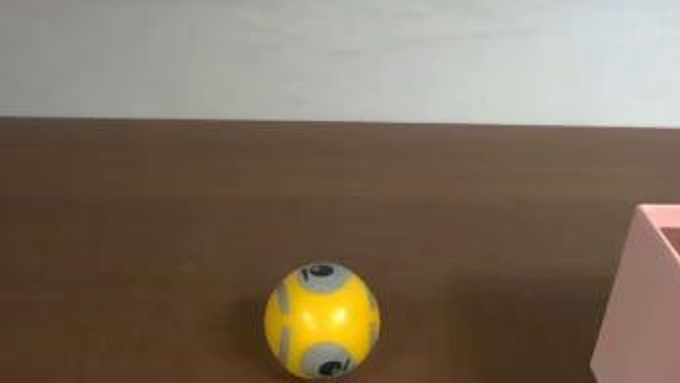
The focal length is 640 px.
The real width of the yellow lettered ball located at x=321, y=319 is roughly 57mm.
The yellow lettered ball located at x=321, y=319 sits 305mm from the camera.
